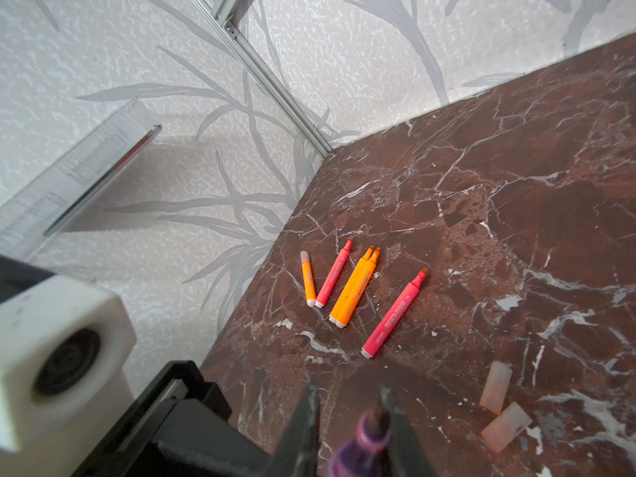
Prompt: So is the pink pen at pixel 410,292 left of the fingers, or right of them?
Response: Pretty sure it's right.

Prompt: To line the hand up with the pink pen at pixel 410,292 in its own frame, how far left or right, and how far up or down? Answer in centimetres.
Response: You'd move 8.3 centimetres right and 10.9 centimetres down.

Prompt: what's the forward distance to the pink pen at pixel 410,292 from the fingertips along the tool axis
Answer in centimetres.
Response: 19.9 centimetres from the fingertips.

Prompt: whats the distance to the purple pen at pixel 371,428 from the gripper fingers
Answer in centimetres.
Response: My estimate: 1.8 centimetres.

